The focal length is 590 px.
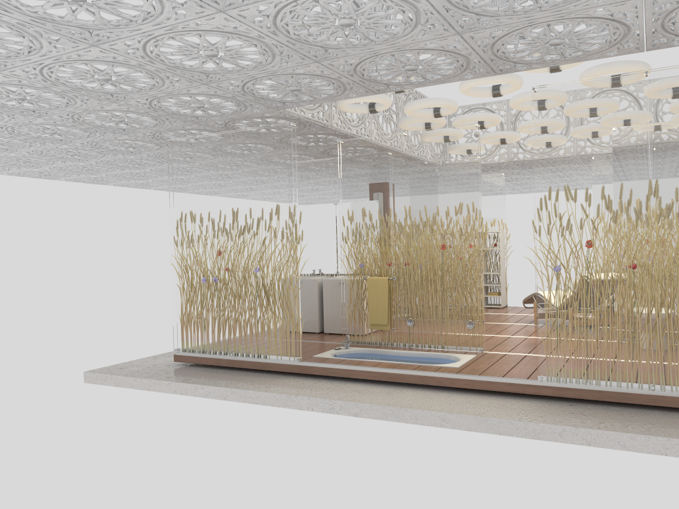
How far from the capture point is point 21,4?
367 centimetres

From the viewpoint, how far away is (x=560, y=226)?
200 inches

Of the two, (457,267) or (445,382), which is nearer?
(445,382)

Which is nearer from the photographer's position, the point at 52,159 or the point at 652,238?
the point at 652,238

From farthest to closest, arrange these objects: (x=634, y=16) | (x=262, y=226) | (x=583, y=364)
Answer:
1. (x=262, y=226)
2. (x=583, y=364)
3. (x=634, y=16)

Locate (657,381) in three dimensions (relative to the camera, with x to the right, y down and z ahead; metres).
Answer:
(2.58, 1.03, 4.76)

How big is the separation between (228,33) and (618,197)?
337 centimetres

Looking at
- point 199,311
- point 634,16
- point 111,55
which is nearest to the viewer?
point 634,16

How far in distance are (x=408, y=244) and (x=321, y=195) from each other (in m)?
2.42

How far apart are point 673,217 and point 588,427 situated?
5.91ft

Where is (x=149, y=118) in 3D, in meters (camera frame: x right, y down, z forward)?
(-2.23, -1.60, 6.89)

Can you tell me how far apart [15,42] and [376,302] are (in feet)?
15.0

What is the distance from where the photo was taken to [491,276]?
11602 millimetres

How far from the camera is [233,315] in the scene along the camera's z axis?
22.2 feet

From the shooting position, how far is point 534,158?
17.0ft

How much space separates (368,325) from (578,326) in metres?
2.88

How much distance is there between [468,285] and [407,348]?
1.07 metres

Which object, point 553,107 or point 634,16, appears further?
point 553,107

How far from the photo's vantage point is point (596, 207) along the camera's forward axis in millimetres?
4948

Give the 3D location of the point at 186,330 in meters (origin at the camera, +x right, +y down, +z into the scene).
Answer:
(-1.85, 0.92, 7.12)

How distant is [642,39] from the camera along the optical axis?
15.0ft

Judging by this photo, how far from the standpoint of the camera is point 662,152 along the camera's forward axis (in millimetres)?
4713

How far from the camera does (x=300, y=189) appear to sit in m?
9.24
